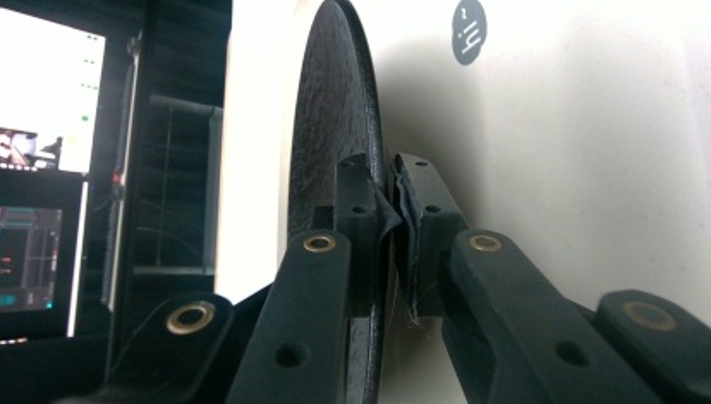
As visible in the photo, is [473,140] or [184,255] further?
[184,255]

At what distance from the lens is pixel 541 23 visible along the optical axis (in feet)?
0.438

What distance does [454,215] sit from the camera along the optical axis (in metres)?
0.087

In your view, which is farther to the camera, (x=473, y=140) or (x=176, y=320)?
(x=473, y=140)

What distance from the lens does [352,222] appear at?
8.7 centimetres

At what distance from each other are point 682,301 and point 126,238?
1.413m

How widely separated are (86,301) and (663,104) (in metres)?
1.747

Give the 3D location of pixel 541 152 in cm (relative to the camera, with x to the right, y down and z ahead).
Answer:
(6.5, -1.7, 12.9)

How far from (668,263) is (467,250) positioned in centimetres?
6.3

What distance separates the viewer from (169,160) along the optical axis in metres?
1.757

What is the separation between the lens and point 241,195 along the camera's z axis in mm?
432

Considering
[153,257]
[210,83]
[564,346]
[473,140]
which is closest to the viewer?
[564,346]

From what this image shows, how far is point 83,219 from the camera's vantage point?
140.2 cm

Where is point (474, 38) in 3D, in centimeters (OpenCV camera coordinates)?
(5.1, -7.0, 15.9)

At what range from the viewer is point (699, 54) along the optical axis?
0.314ft

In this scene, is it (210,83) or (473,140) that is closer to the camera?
(473,140)

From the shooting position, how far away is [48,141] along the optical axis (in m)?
1.354

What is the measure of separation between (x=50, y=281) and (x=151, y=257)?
0.336 meters

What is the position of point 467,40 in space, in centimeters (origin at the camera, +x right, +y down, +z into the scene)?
(4.9, -7.1, 16.2)

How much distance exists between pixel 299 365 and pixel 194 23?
212.7cm

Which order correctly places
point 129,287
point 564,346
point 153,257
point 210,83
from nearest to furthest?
point 564,346
point 129,287
point 153,257
point 210,83

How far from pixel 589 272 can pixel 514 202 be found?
34 mm

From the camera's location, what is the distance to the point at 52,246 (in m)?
1.338
